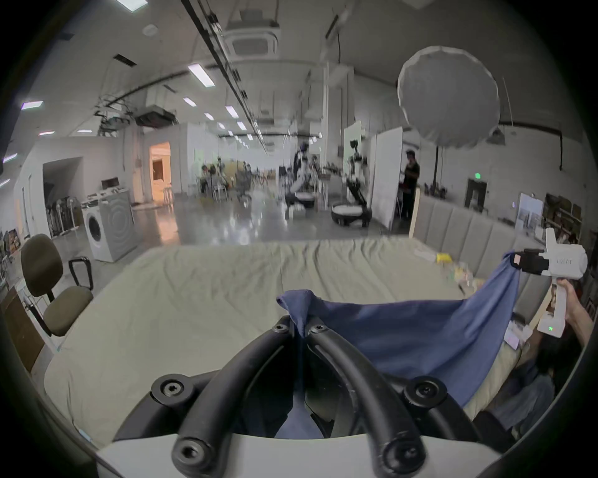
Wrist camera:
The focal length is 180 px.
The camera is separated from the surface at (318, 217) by 3.60 m.
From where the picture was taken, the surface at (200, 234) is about 2.59 m away.
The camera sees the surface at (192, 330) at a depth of 0.43 m.
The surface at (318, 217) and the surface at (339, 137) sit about 3.67 m from each other.
